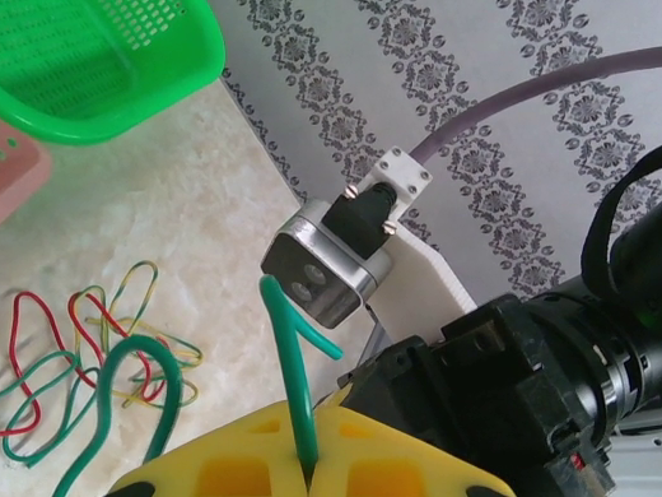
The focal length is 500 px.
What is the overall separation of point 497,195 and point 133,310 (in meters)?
0.465

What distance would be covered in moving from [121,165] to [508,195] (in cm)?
46.2

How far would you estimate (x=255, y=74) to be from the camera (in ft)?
2.235

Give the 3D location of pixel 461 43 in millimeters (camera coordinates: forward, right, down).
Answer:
(583, 150, -236)

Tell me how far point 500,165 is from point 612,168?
12.3 centimetres

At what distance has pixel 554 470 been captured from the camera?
0.436 feet

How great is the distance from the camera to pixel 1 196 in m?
0.264

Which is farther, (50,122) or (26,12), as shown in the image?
(26,12)

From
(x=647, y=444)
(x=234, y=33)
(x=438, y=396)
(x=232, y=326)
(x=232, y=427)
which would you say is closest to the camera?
(x=232, y=427)

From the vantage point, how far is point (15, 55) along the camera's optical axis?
1.278 feet

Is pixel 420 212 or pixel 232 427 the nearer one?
pixel 232 427

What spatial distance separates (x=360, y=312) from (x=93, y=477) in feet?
1.368

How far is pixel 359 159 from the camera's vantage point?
0.690m

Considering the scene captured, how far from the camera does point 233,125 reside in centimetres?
60.4

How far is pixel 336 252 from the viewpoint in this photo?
0.590ft

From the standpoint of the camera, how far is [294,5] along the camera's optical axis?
0.624m

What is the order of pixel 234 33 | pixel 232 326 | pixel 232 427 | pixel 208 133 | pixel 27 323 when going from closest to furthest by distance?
pixel 232 427, pixel 27 323, pixel 232 326, pixel 208 133, pixel 234 33

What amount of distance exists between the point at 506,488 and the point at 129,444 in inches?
14.13

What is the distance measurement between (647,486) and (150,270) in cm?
43.0

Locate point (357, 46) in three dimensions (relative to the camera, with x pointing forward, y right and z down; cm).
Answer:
(62.2, 3.2, -25.0)

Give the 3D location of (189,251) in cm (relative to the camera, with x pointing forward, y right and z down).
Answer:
(47.5, -13.6, 0.3)

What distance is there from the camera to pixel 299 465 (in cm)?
7.0

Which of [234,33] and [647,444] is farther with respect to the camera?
[234,33]
